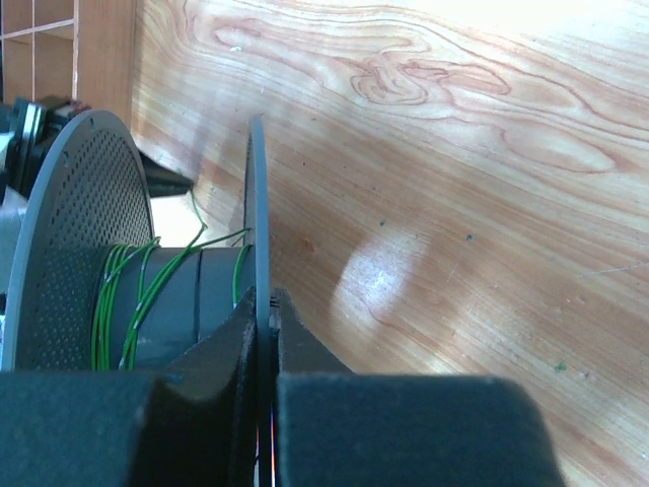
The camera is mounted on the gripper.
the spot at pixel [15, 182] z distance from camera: 21 centimeters.
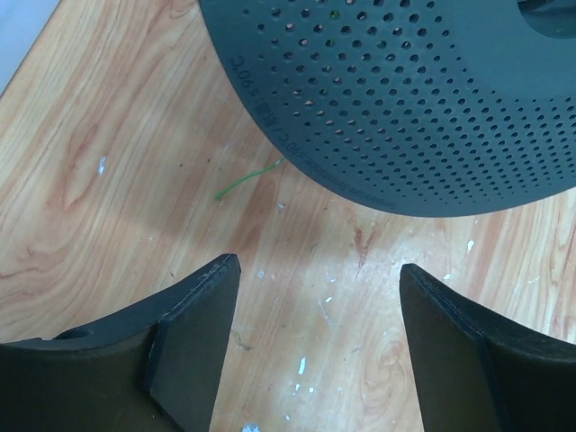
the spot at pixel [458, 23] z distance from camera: 9 centimeters.
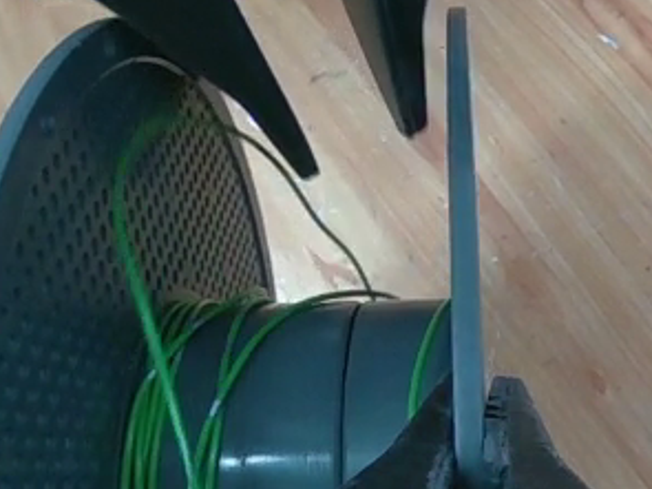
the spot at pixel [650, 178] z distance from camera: 37 centimeters.
